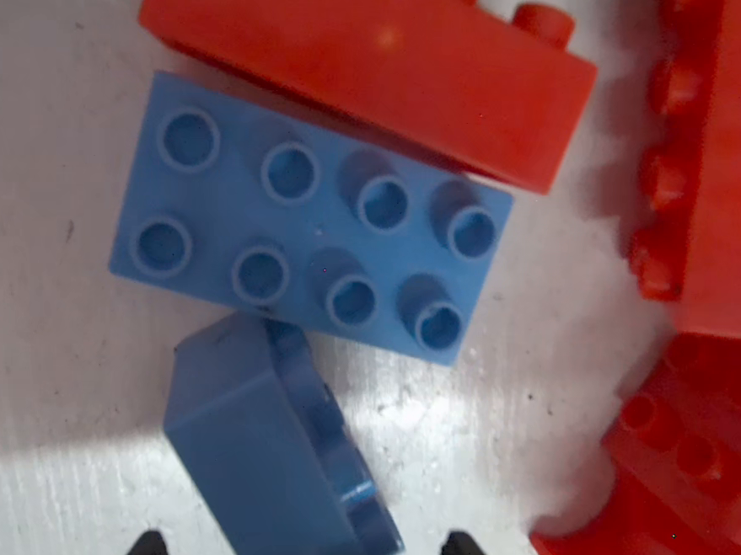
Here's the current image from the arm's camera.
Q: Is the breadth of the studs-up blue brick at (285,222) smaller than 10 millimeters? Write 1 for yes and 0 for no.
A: 0
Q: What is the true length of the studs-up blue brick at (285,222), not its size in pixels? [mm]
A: 63
